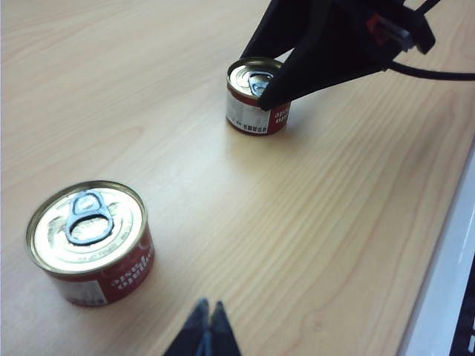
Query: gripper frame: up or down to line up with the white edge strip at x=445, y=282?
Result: down
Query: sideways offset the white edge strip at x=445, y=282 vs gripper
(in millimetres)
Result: 123 millimeters right
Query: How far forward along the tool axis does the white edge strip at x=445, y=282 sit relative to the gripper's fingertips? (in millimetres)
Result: 76 millimeters
